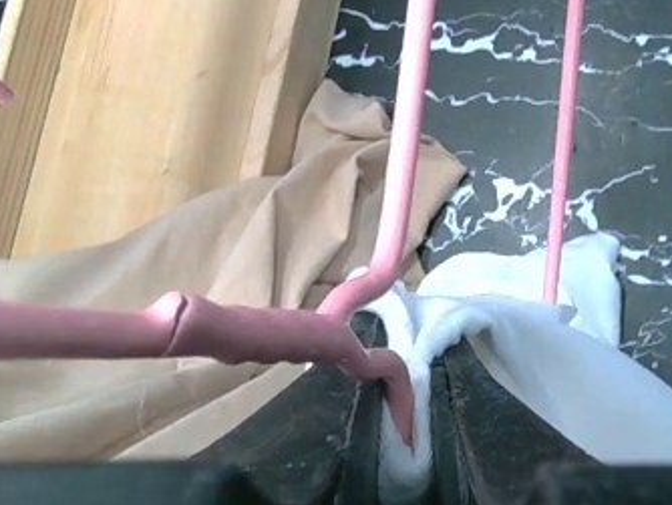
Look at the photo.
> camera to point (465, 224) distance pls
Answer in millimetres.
It's 485 millimetres away.
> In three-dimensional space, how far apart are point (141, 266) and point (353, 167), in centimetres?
About 13.0 centimetres.
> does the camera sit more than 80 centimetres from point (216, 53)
nope
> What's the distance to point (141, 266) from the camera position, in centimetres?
44.7 centimetres, roughly.
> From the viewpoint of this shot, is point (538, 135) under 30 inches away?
yep
